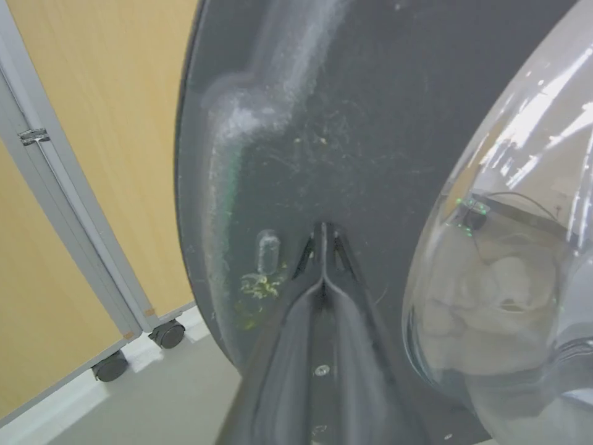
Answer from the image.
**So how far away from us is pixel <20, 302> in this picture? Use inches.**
Roughly 16.2 inches from the viewpoint.

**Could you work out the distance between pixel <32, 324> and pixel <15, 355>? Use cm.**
It's about 6.4 centimetres.

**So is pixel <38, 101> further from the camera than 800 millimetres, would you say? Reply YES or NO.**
NO

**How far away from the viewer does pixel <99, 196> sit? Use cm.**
40.2 centimetres.

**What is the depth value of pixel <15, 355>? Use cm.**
Pixel <15, 355> sits about 44.6 centimetres away.

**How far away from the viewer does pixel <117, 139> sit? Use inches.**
14.9 inches, roughly.

